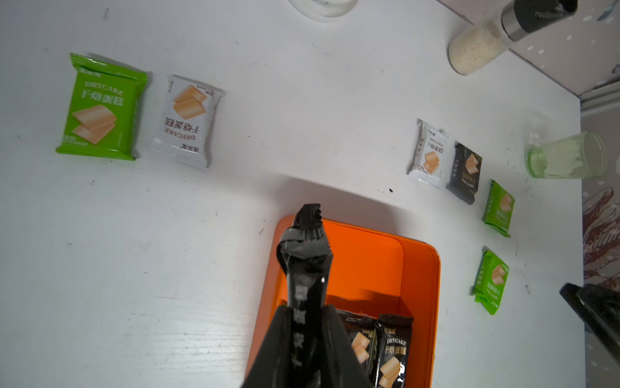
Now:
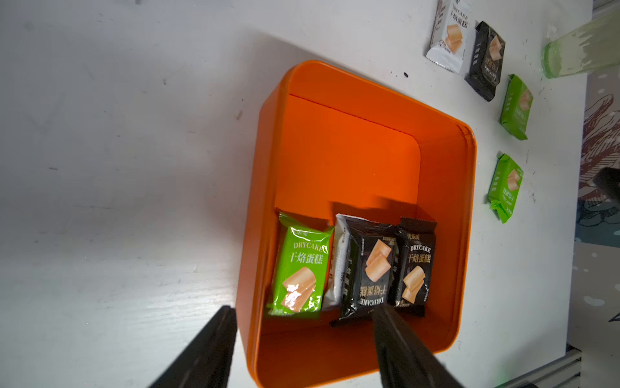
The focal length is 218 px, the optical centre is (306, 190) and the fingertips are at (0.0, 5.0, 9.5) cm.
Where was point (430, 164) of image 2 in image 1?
[410, 265]
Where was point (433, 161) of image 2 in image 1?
[412, 263]
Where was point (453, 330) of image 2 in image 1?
out of view
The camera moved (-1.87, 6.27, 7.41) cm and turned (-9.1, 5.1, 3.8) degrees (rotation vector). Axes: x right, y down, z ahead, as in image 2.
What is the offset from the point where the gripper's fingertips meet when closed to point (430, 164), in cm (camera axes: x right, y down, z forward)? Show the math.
Same point in image 1: (410, 265)
Lens distortion: small, but non-square pixels can throw off triangulation
Depth by eye ≈ 23.3 cm
Right of the camera ≈ 13.3 cm
Down from the camera ≈ -2.6 cm
Offset = (right, down, depth) - fingertips = (13.3, -2.6, 23.3) - (0.0, 5.0, 9.5) = (13.3, -7.6, 13.8) cm
Is that point where the fingertips would close? no
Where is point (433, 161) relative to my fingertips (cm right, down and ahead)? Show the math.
Same point in image 1: (412, 263)
Lens distortion: small, but non-square pixels can throw off triangulation
Depth by eye ≈ 23.1 cm
Right of the camera ≈ 13.5 cm
Down from the camera ≈ -2.8 cm
Offset = (right, down, depth) - fingertips = (13.5, -2.8, 23.1) - (0.0, 5.0, 9.5) = (13.5, -7.8, 13.6) cm
Is that point where the fingertips would close? no
